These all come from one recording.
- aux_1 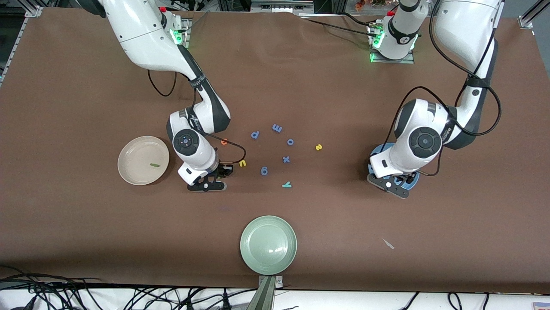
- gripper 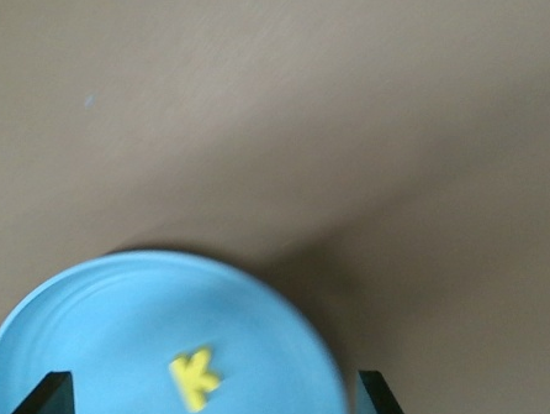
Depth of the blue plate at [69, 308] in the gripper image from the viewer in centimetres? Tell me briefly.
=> 25.1cm or so.
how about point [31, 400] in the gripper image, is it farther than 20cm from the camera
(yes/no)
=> No.
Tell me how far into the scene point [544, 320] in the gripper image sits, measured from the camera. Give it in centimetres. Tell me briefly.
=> About 26.5cm.
